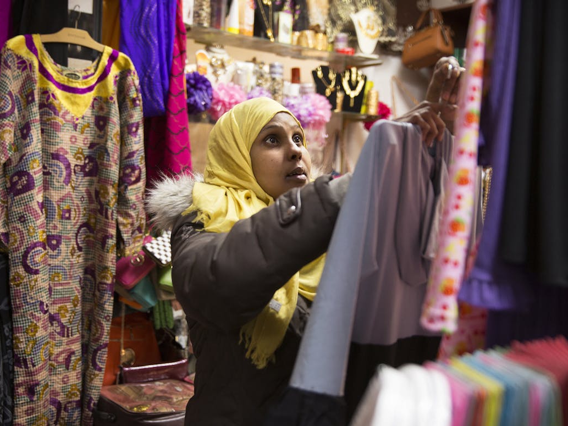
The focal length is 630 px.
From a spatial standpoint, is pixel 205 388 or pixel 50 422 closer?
pixel 205 388

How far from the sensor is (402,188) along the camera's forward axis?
3.17 ft

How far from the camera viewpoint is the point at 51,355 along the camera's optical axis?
2.46 m

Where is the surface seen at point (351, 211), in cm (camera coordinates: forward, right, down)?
(87, 9, 0)

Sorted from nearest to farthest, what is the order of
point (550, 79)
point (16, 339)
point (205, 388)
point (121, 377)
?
point (550, 79) < point (205, 388) < point (16, 339) < point (121, 377)

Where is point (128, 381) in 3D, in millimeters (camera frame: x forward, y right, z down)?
(2727, -672, 729)

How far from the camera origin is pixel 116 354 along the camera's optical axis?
2799mm

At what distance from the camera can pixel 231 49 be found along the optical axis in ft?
11.7

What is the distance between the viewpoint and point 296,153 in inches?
60.5

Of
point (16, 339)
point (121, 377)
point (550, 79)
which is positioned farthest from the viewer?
point (121, 377)

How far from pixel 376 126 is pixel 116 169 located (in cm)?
180

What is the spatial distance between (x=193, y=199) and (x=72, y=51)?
1.42m

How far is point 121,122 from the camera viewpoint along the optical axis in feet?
8.50

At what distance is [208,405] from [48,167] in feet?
4.79

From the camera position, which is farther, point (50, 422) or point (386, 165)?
point (50, 422)

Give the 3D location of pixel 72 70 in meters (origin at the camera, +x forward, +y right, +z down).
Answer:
(2.49, -0.83, -0.56)

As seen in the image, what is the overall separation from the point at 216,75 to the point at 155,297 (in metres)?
1.15

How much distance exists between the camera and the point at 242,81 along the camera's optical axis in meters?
3.15

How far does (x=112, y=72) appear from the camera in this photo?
2565 mm

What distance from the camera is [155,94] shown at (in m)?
2.66

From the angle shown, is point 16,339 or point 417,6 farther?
point 417,6

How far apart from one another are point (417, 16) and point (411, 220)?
339 centimetres

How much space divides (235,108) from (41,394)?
57.6 inches
